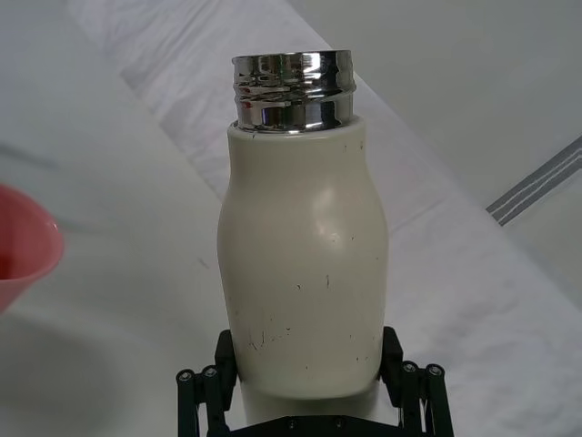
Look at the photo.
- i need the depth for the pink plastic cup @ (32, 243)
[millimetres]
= 200
